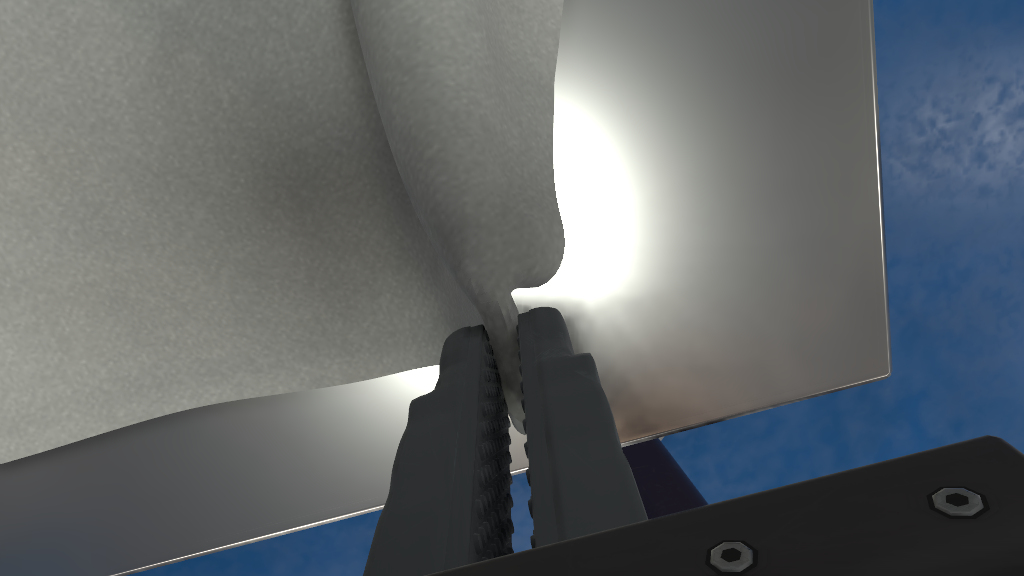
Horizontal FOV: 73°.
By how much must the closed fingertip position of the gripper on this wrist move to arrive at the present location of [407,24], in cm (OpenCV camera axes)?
(-2.9, -9.0, 0.5)

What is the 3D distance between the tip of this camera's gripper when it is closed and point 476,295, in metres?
0.02

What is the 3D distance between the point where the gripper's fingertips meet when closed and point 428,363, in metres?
0.10

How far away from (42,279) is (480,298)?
184 mm

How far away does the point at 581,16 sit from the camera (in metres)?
0.26

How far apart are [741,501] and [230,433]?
10.08 inches

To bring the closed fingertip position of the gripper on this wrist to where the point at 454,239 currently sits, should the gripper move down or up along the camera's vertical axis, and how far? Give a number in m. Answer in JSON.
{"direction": "up", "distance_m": 0.031}

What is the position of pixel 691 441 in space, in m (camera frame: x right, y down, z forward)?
(0.348, 0.298, 1.354)

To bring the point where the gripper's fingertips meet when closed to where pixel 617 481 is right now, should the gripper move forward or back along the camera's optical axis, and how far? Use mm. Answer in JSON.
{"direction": "back", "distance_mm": 86}

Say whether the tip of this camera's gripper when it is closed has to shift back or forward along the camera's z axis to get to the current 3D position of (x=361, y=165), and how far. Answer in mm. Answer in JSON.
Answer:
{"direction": "forward", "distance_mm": 76}

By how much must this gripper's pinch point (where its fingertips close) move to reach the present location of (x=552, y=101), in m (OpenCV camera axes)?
(0.013, -0.080, 0.044)

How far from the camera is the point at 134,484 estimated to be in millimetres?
283

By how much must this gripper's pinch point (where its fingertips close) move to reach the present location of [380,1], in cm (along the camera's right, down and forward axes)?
(-3.7, -9.8, 0.8)

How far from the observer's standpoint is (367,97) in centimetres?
25.4

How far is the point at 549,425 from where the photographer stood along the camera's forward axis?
0.12m

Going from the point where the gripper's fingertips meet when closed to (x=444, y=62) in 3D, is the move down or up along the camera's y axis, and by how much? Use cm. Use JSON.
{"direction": "up", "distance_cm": 7.9}

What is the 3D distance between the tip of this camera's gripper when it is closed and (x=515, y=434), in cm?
12.5

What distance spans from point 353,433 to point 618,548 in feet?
0.78

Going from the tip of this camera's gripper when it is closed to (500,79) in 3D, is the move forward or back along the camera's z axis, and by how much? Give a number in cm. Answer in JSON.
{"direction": "forward", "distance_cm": 2.0}

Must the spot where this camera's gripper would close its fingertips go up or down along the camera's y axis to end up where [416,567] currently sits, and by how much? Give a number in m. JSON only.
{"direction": "down", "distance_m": 0.018}
